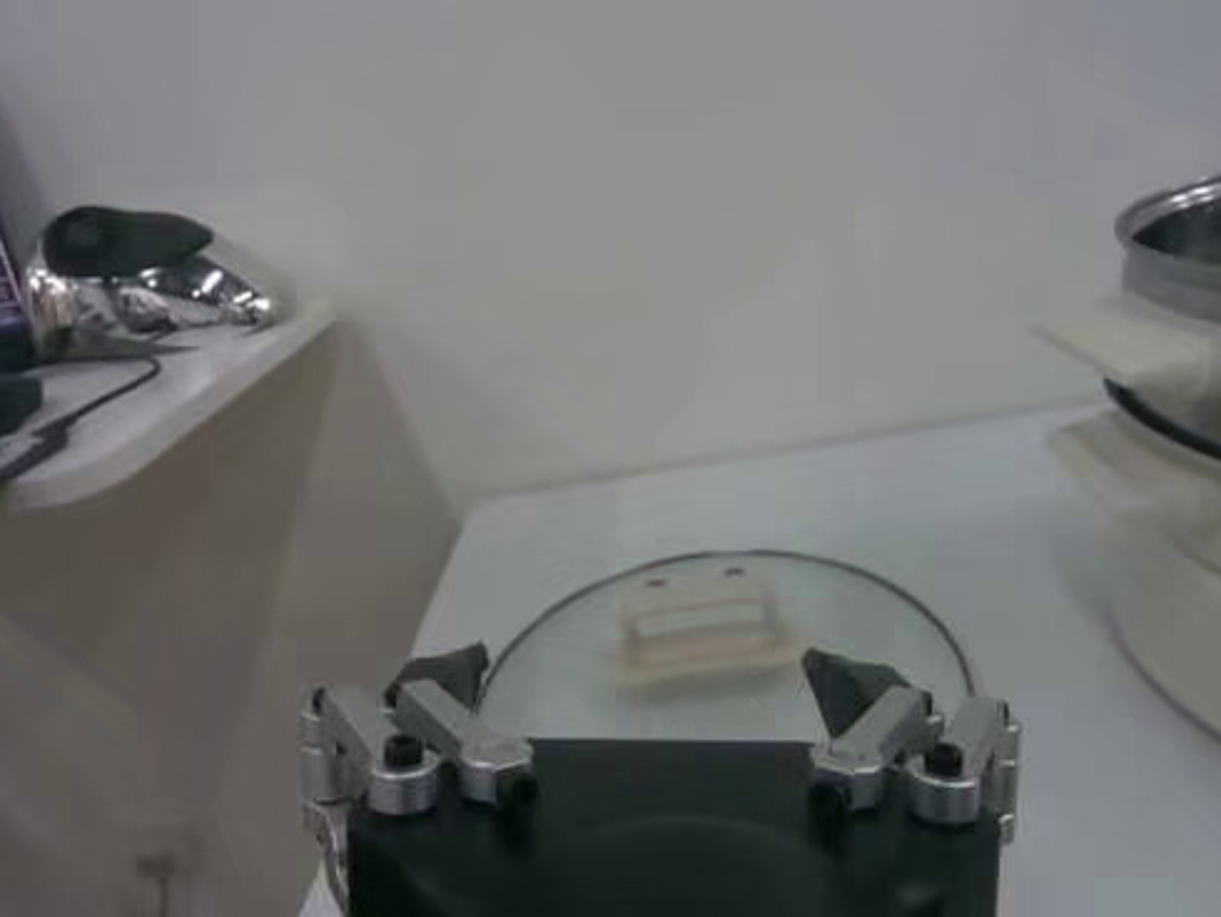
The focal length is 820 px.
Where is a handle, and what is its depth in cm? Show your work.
Location: (1154, 494)
Endpoints: (1056, 431), (1206, 525)
Size in the image = √((1206 − 1056)² + (525 − 431)²) = 177 px
Physical size ≈ 7.8 cm
Distance = focal length × physical size / size in the image = 820 × 7.8 / 177 = 36.1 cm
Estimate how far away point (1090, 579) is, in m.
0.492
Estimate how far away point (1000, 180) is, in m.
0.631
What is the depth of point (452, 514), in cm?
78.3
